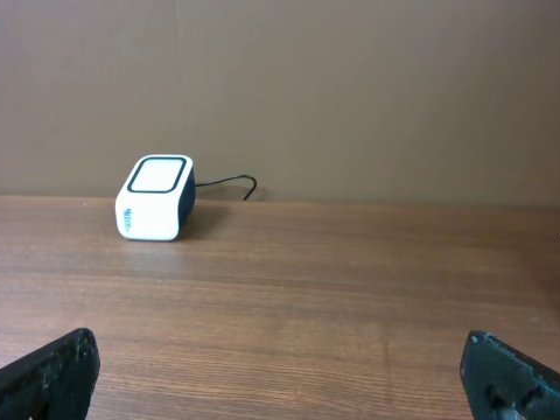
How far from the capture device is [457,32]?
51.9 centimetres

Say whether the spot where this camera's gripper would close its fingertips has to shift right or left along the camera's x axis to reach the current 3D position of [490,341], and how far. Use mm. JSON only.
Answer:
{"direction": "right", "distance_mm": 47}

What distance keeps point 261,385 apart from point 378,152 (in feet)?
1.348

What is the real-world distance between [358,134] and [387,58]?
0.116 m

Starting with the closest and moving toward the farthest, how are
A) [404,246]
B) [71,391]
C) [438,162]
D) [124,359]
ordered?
[71,391] < [124,359] < [404,246] < [438,162]

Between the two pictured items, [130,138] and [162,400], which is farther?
[130,138]

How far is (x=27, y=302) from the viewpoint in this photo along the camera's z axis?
406mm

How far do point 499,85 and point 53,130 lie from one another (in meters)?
0.713

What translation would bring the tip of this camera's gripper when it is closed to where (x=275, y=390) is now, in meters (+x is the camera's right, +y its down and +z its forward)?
(-0.003, 0.110, 0.208)

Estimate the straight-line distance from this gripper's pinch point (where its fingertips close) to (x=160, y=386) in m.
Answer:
0.257

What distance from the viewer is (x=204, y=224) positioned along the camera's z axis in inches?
22.27

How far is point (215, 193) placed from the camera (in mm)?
656

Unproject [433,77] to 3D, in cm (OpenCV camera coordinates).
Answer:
(22.3, -19.2, 54.6)

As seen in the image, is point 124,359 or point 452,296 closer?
point 124,359

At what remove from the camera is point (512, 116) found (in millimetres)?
554

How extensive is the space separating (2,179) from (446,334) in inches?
30.15

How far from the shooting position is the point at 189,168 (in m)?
0.552

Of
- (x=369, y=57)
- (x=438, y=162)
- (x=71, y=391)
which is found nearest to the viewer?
(x=71, y=391)

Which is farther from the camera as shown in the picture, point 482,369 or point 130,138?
point 130,138

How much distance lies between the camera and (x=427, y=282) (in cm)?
42.7

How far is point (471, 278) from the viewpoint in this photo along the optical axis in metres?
0.433

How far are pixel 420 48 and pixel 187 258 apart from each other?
0.433m

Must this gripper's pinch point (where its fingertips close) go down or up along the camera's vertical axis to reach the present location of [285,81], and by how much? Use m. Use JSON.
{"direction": "up", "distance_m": 0.229}

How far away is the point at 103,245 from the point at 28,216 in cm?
19.0

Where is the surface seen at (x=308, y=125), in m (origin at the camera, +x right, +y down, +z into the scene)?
(0.045, -0.132, 0.593)

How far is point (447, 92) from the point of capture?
551 millimetres

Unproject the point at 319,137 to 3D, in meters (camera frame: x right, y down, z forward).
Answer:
(0.062, -0.115, 0.599)
